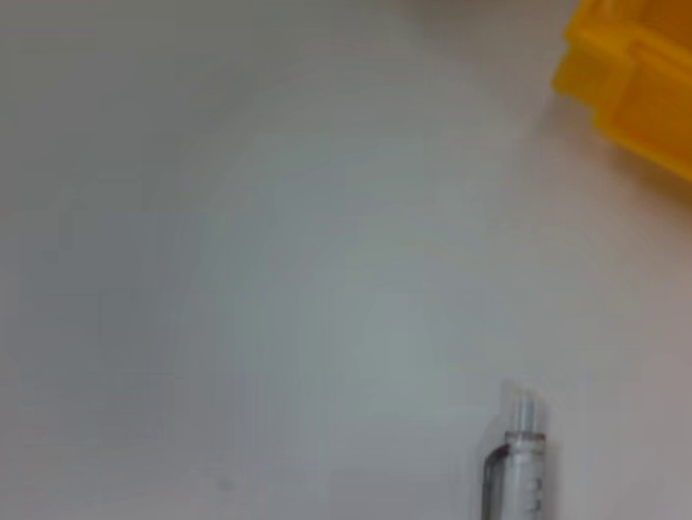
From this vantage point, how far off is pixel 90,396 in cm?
20.9

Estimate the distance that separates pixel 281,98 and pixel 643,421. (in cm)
14.2

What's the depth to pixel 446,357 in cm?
21.0

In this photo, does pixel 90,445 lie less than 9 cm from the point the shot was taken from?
no

